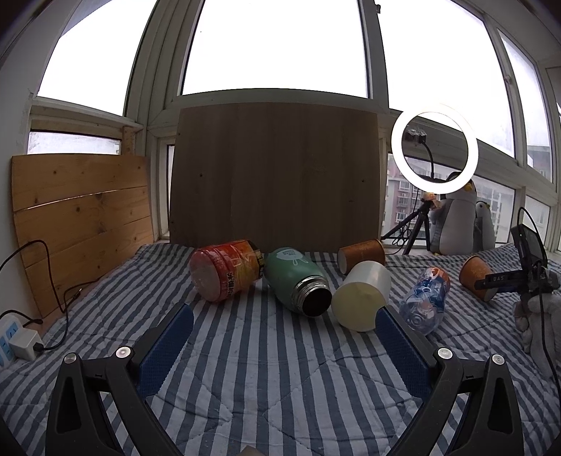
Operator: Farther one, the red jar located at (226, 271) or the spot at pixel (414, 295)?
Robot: The red jar located at (226, 271) is deeper.
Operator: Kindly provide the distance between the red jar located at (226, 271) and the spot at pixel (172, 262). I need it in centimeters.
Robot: It's about 22.7 centimeters.
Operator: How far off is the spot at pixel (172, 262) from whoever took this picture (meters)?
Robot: About 0.452 meters.
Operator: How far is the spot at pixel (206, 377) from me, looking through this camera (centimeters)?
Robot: Approximately 17.3 centimeters.
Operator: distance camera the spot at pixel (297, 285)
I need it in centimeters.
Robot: About 28.1 centimeters.
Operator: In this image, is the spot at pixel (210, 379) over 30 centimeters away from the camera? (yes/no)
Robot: no
